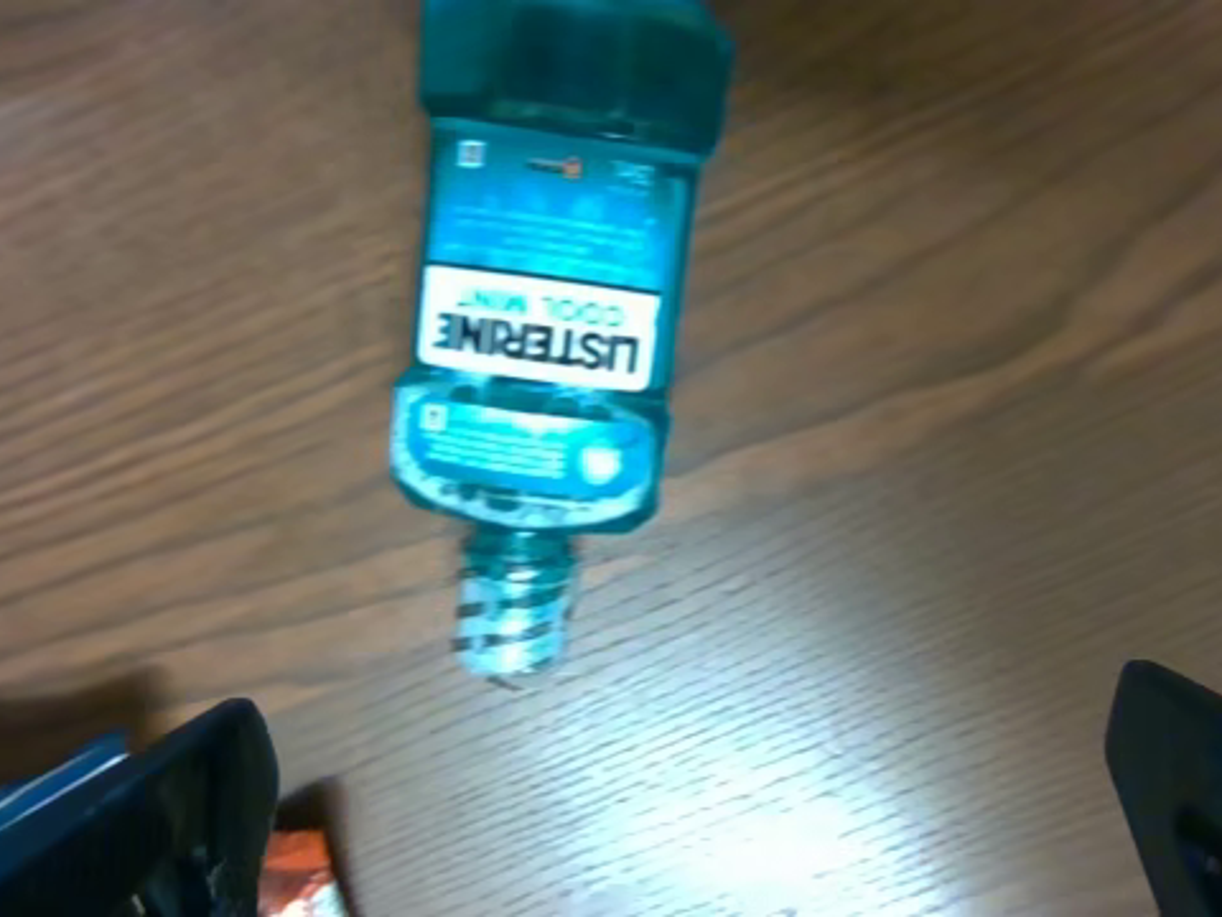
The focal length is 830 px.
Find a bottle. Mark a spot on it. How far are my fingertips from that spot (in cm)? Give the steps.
Where the fingertips would meet: at (665, 758), depth ≈ 9.5 cm
Bottle: at (568, 85), depth ≈ 19.6 cm
Ahead = object depth - fingertip depth = 19.6 - 9.5 = 10.1 cm
Right of the fingertips ≈ -2.3 cm
Down from the fingertips ≈ -12.3 cm
Total distance = sqrt(ahead^2 + right^2 + down^2) = sqrt(10.1^2 + (-2.3)^2 + (-12.3)^2) = 16.1 cm
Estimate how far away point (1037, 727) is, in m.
0.261
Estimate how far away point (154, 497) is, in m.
0.244
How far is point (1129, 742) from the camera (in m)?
0.090
